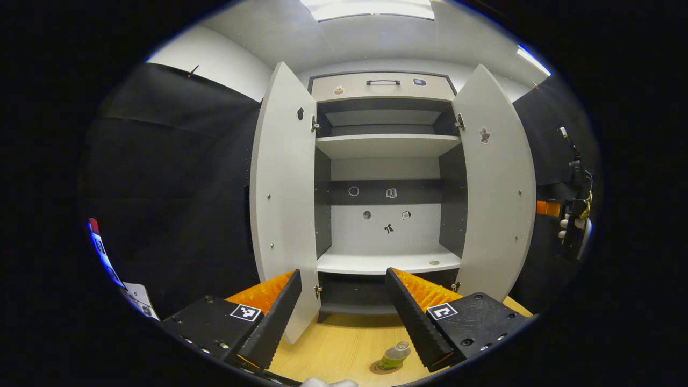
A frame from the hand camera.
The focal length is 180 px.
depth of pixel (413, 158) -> Looks like 68.0 cm.
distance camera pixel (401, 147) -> It's roughly 55.1 cm from the lens.
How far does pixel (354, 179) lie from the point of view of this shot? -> About 71.7 cm from the camera.
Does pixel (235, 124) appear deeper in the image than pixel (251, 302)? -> yep
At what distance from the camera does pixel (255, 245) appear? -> It's roughly 24.0 cm from the lens.
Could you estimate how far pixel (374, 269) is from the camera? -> It's about 45.1 cm away.
